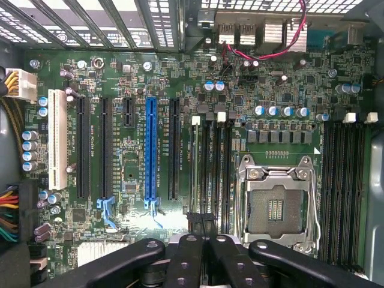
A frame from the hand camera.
1. Work out how far the motherboard at 132,84 is from the camera's viewpoint.
It's about 21.3 centimeters away.
2. Estimate the distance between the camera and the empty processor socket at 276,207.
Approximately 22.1 centimeters.
3. Please verify whether the lens is less than 3 centimeters from the point at 108,270. Reply YES or NO.
NO.
4. What's the depth of the point at 260,156 in this frame?
It's 22.0 centimeters away.
5. What depth does the camera see the point at 12,217 at?
It's roughly 19.1 centimeters from the lens.
6. Tell me how far into the scene the point at 324,39 sits, measured from the camera.
About 21.0 centimeters from the camera.
7. How far is the motherboard at 132,84 located from the point at 363,187?
It comes to 23.8 centimeters.
